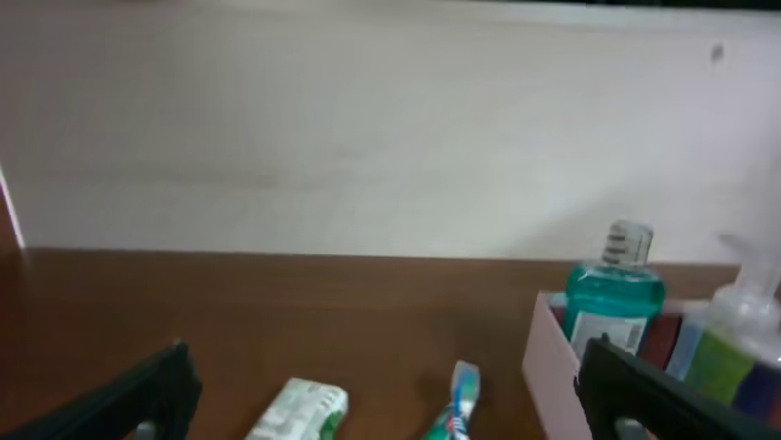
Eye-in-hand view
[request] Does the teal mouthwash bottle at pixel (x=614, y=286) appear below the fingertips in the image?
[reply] no
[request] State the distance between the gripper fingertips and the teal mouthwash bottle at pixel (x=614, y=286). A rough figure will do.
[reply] ~30 centimeters
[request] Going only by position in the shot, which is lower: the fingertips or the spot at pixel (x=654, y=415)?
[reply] the spot at pixel (x=654, y=415)
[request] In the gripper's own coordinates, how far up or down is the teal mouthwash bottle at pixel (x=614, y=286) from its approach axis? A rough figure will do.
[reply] 12 centimeters down
